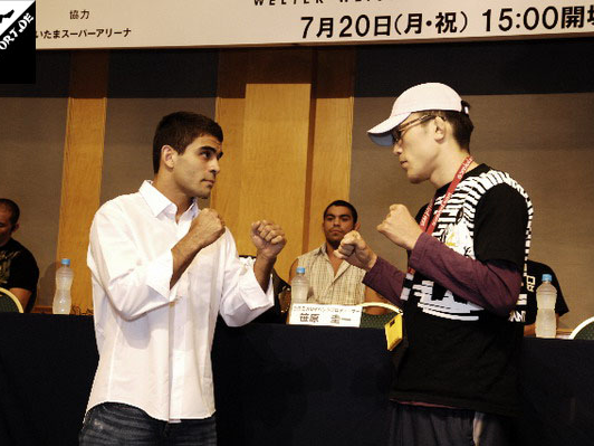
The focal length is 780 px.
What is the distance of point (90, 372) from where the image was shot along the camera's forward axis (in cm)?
271

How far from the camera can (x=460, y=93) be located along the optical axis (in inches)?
227

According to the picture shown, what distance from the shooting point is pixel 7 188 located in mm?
6481

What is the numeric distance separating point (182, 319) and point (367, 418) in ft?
2.45

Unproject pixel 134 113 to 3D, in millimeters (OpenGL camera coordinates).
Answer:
(-1326, 893, -6355)

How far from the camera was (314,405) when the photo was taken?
258cm

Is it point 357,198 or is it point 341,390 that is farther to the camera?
point 357,198

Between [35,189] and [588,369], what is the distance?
16.9 feet

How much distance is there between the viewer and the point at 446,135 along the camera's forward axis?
6.61 feet

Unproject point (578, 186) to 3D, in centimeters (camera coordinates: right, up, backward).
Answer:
(199, 26, -555)

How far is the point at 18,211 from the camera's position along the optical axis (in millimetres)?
5767

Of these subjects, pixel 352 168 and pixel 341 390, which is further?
pixel 352 168

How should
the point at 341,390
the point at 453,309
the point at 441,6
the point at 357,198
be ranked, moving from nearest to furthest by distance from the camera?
1. the point at 453,309
2. the point at 341,390
3. the point at 441,6
4. the point at 357,198

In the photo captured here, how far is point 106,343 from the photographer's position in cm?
213

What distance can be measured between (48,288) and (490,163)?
11.8ft

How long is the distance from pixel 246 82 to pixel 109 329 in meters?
4.18

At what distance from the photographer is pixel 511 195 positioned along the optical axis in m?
1.82

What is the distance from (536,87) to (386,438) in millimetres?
3847

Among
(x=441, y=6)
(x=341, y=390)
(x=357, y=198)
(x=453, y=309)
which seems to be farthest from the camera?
(x=357, y=198)

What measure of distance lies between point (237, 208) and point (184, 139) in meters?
3.66

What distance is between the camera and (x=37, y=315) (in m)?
2.82

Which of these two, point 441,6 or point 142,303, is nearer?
point 142,303

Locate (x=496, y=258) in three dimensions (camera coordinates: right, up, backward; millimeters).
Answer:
(451, -81, -1771)
